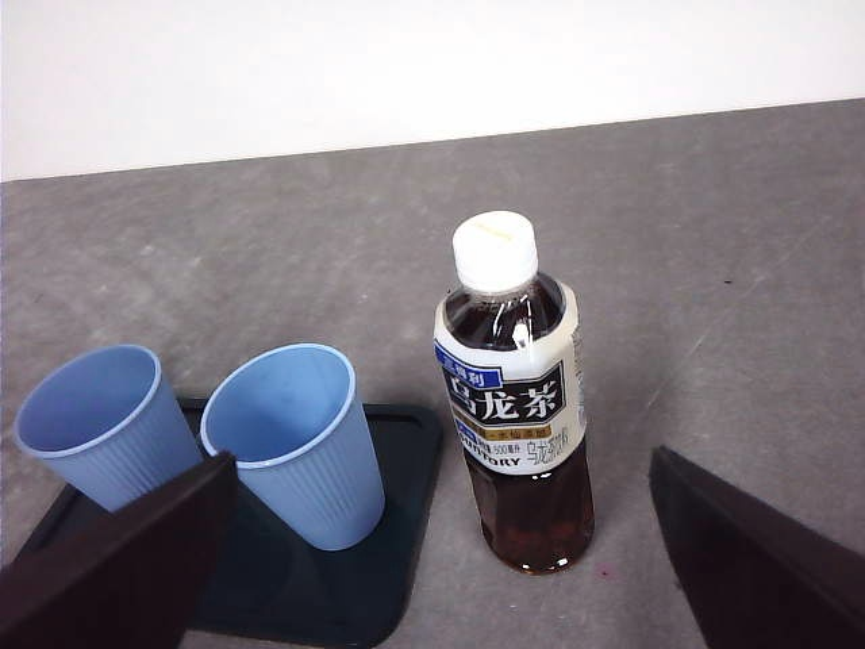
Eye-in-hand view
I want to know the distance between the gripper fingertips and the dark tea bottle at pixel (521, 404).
Roughly 118 mm

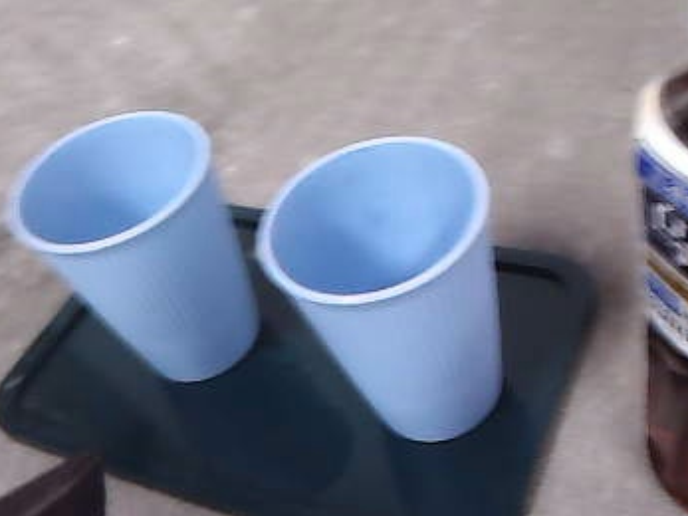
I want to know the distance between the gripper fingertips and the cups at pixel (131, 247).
Roughly 246 mm

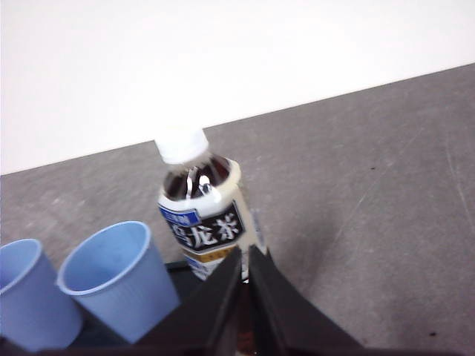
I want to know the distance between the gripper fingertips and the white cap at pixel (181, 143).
Roughly 104 mm

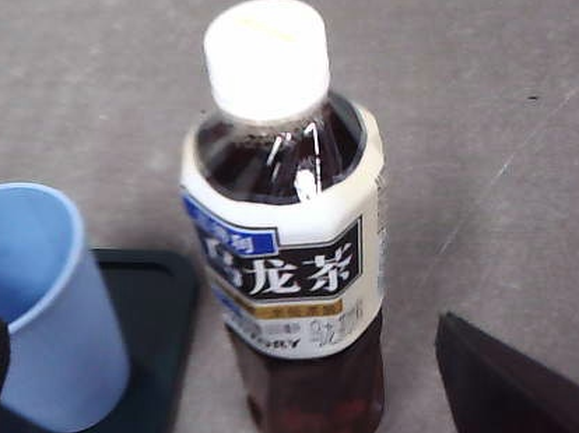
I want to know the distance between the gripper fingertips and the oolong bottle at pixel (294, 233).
Roughly 48 mm

